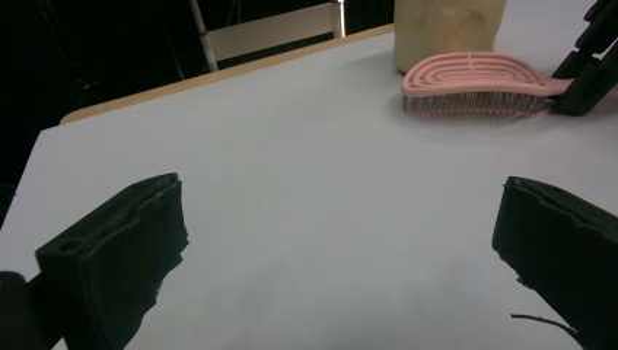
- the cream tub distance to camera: 0.282 m.
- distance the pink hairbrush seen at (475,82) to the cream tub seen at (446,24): 0.067 m.
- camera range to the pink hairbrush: 0.255 m.
